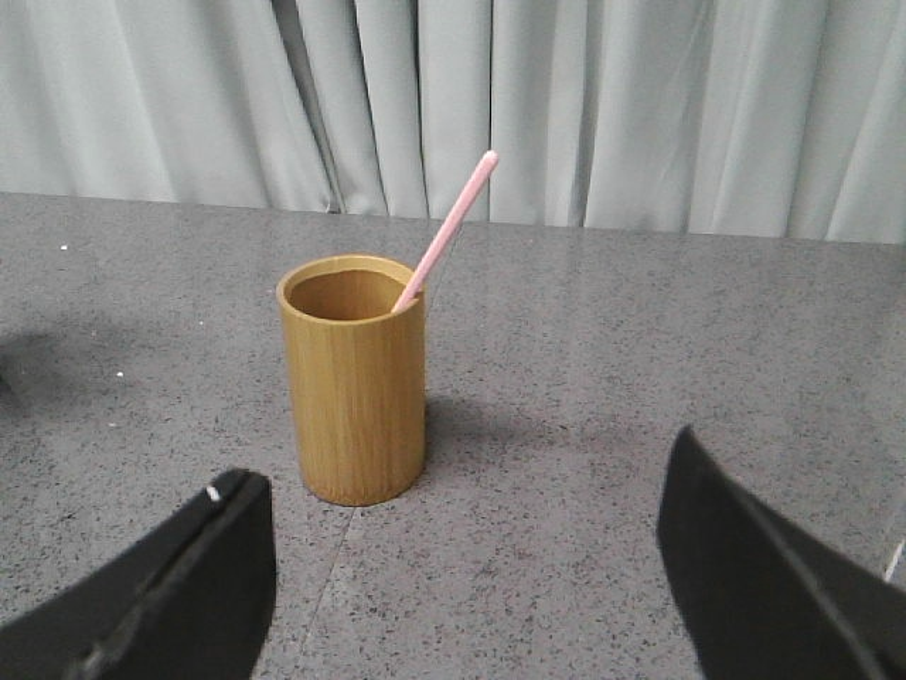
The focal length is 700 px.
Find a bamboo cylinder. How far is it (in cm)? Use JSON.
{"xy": [354, 353], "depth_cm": 36.5}
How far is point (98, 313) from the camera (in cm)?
62.6
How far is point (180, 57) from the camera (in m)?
0.761
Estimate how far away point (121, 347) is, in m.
0.580
